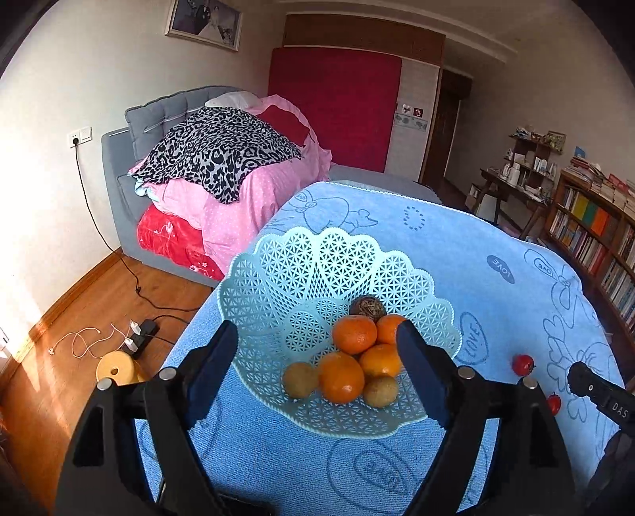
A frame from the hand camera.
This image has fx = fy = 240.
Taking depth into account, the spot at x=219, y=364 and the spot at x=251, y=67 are 333.9 cm apart.
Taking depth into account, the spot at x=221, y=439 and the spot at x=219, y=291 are 11.5 cm apart.
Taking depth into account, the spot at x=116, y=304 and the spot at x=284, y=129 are 166.4 cm apart.
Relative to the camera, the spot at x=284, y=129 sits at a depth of 167.1 cm.
